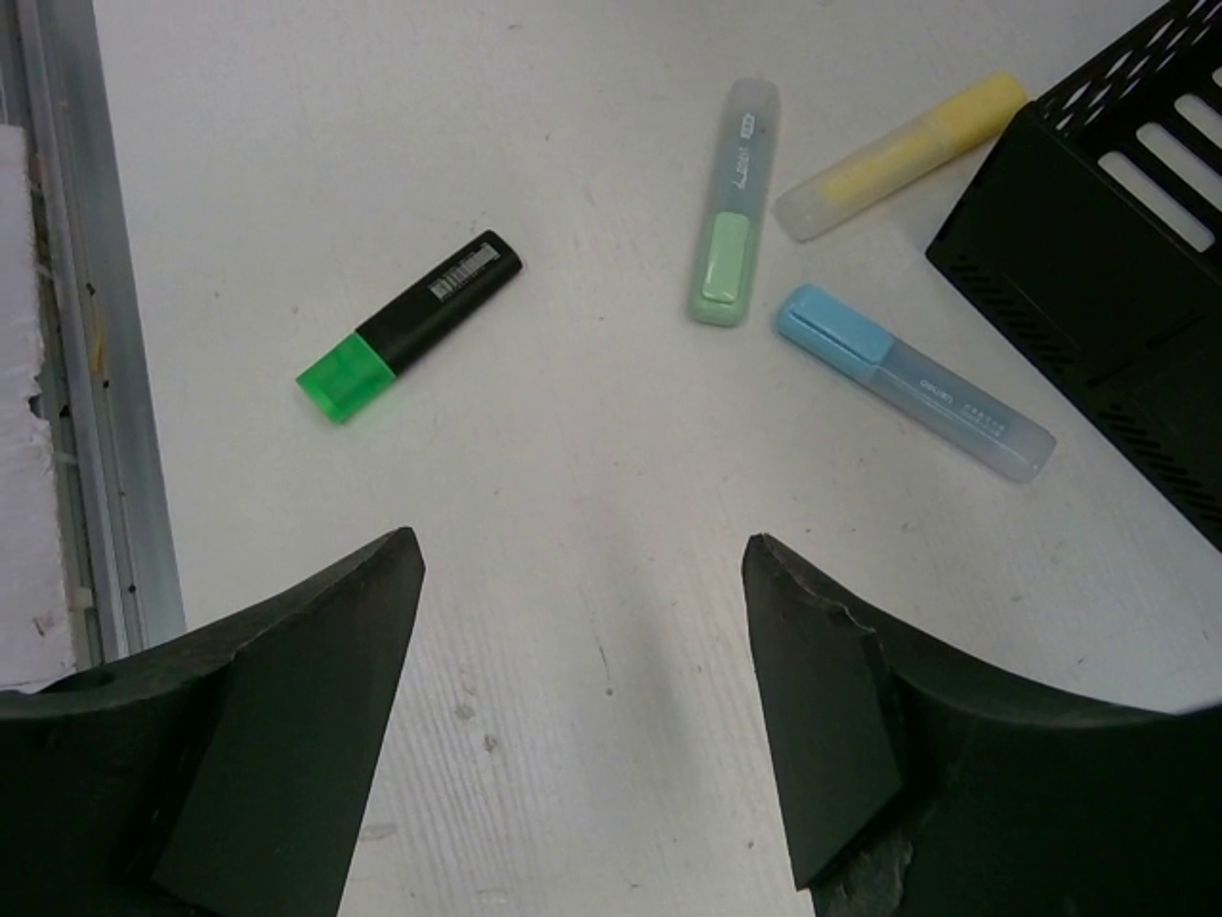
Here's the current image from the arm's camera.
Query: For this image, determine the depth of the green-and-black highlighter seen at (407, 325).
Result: approx. 30.8 cm
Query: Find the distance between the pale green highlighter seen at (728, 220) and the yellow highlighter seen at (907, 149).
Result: approx. 8.5 cm
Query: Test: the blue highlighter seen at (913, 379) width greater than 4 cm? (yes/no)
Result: no
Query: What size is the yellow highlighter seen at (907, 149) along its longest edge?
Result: approx. 12.0 cm
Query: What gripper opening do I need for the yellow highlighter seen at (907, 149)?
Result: approx. 2.3 cm
